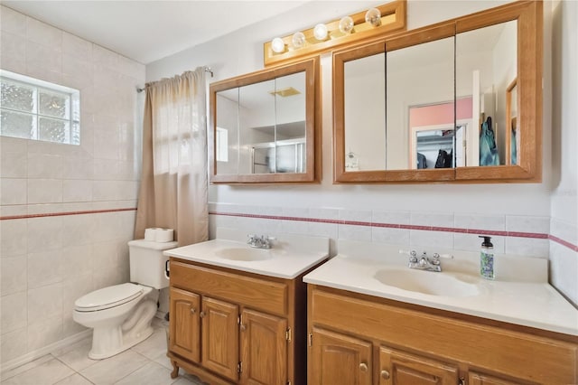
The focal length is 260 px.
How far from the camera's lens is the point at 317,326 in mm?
1239

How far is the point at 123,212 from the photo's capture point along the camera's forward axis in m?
2.49

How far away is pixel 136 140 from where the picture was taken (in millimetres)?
2629

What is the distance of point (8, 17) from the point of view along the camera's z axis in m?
1.81

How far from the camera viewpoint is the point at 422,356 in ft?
3.31

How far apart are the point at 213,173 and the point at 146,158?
0.85 m

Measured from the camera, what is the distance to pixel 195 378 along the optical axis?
1.75 metres

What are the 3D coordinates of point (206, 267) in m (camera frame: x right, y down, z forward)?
(-0.51, 0.46, 1.59)

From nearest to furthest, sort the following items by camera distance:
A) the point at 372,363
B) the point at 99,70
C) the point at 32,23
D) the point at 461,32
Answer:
the point at 372,363 → the point at 461,32 → the point at 32,23 → the point at 99,70

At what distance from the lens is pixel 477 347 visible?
920 millimetres

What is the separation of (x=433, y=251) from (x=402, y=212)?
0.84 feet

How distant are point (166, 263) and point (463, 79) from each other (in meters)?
2.42

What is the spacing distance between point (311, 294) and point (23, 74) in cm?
253

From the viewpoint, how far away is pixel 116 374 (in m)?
1.78

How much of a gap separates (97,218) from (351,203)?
7.23ft

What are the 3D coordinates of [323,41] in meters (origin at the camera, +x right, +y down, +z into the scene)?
(0.23, -0.99, 1.69)

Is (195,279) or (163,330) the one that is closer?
(195,279)

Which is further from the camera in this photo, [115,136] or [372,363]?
[115,136]

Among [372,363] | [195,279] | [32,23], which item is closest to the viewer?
[372,363]

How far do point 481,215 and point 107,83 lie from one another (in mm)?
3061

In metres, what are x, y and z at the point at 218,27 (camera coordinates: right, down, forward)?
(-0.56, -1.30, 2.04)

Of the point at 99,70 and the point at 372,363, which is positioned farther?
the point at 99,70

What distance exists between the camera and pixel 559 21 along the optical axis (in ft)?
3.68
